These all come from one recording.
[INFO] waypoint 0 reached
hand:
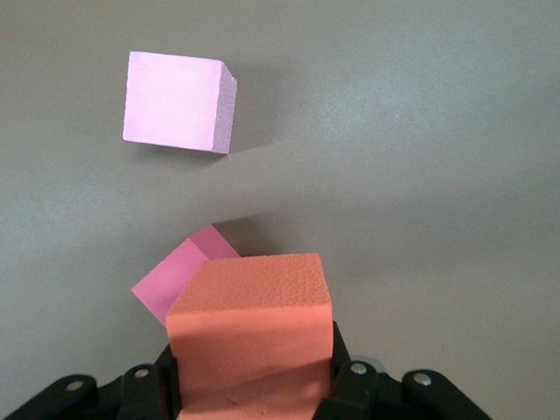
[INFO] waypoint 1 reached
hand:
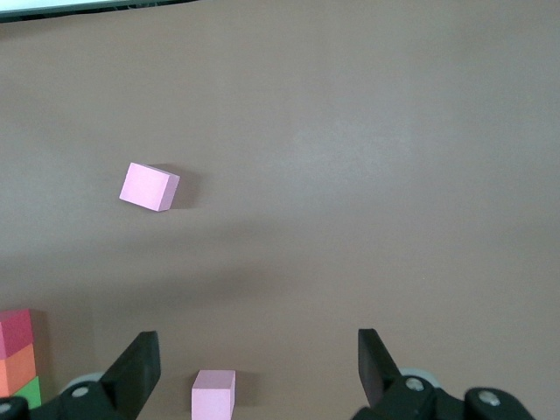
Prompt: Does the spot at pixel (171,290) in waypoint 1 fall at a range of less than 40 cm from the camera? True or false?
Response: false

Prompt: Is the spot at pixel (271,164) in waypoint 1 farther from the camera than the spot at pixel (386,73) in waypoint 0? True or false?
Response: true

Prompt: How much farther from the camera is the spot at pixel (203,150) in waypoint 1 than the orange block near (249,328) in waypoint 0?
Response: 45.2 cm

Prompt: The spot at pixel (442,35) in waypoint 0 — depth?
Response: 26.6 cm

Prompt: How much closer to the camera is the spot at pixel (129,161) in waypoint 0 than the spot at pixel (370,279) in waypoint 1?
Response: 29.4 cm

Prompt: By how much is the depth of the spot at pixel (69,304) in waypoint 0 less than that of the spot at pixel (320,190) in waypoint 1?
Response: 26.4 cm

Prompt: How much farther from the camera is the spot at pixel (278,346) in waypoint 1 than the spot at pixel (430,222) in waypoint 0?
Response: 30.8 cm

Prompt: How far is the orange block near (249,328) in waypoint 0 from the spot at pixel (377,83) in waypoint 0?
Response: 22.9 cm

